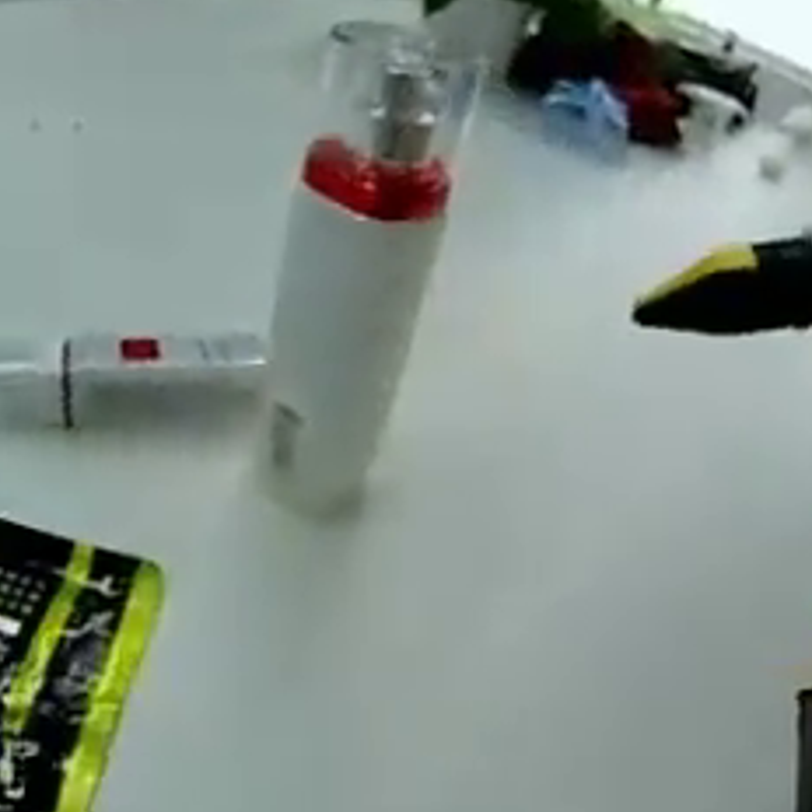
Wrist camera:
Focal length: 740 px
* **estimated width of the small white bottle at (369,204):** 4.4 cm.
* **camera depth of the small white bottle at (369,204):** 20.0 cm.
